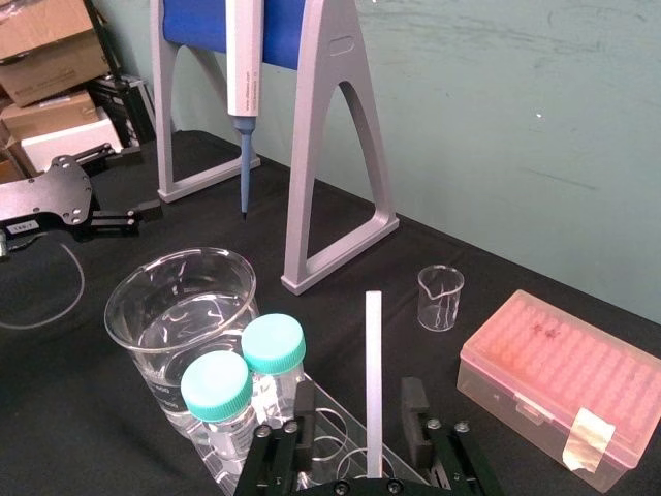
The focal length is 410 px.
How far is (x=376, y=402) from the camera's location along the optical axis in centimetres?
17.5

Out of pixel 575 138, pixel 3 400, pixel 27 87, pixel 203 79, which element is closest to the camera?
pixel 3 400

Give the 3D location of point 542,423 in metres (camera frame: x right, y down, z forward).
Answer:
(0.136, 0.110, 0.264)

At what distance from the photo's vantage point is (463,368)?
11.85 inches

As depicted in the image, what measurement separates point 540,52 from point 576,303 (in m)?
0.366

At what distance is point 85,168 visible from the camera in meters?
0.386

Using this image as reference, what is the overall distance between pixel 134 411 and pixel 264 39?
333 millimetres

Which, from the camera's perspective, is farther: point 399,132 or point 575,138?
point 399,132

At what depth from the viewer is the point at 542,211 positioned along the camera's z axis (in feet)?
2.177

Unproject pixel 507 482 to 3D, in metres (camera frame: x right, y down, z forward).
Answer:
(0.115, 0.151, 0.267)

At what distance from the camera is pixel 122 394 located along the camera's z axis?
1.108 ft

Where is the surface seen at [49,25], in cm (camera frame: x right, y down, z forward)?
(-95.7, -76.9, 135.3)

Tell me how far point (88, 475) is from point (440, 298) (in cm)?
29.6

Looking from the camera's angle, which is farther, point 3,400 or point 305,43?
point 3,400

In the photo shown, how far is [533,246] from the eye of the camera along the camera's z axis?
2.330 feet

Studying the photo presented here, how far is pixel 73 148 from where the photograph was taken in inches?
57.44

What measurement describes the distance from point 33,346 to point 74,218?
0.473ft

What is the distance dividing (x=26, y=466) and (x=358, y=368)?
0.258m

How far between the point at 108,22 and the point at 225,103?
1.324 metres

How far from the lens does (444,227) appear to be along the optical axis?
0.834 m

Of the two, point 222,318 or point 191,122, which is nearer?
point 222,318

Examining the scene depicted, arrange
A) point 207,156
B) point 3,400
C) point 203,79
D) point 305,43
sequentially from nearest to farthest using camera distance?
1. point 305,43
2. point 3,400
3. point 207,156
4. point 203,79

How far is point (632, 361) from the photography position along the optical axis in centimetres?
27.5
